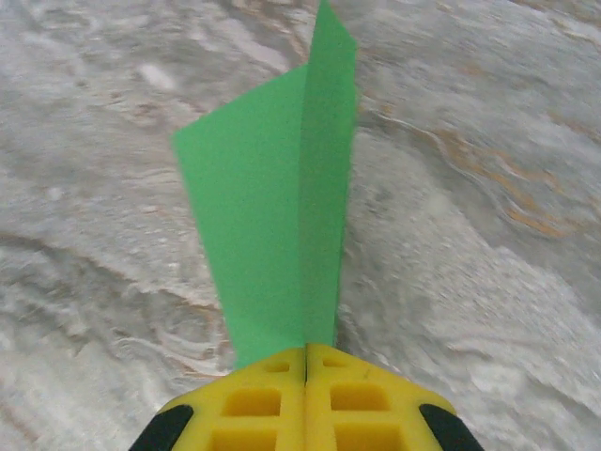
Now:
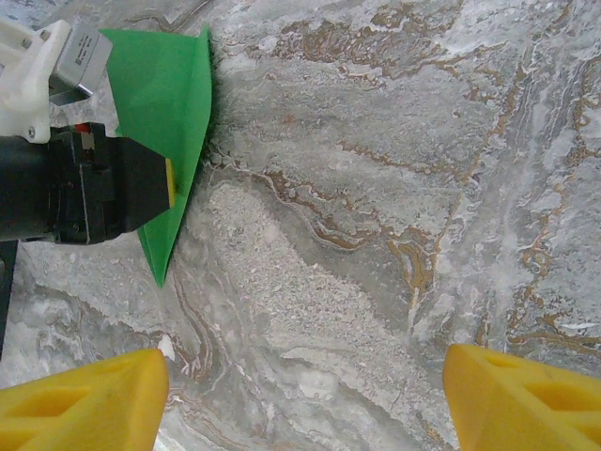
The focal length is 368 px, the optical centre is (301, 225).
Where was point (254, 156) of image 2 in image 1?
[412, 105]
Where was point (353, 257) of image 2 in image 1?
[556, 246]
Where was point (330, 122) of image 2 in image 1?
[533, 85]
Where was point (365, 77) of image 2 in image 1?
[589, 40]
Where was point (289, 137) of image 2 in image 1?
[471, 92]
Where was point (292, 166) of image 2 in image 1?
[475, 129]
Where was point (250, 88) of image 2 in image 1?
[407, 15]
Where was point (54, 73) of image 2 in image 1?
moved
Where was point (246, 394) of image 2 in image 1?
hidden
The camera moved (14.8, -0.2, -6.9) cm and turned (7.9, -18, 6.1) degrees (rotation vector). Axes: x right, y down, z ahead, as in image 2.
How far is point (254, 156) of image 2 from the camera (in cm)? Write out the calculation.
Same point in image 1: (412, 105)
Lens distortion: small
With the camera's turn undone = (412, 105) rotated by (-7.9, 18, -6.1) degrees = (535, 127)
Shift in x = 535 − 254 = 281 px
Pixels from centre = 535 − 301 = 234 px
Depth = (focal length × move right − pixels from centre × move ahead) ÷ shift = (368 × 14.8 − 234 × (-6.9)) ÷ 281 = (5446.4 − (-1614.6)) ÷ 281 = 7061 ÷ 281 = 25.1 cm
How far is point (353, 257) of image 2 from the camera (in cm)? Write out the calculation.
Same point in image 1: (556, 246)
Lens distortion: small
With the camera's turn undone = (556, 246) rotated by (-7.9, 18, -6.1) degrees = (796, 269)
Shift in x = 796 − 353 = 443 px
Pixels from centre = 796 − 301 = 495 px
Depth = (focal length × move right − pixels from centre × move ahead) ÷ shift = (368 × 14.8 − 495 × (-6.9)) ÷ 443 = (5446.4 − (-3415.5)) ÷ 443 = 8861.9 ÷ 443 = 20.0 cm
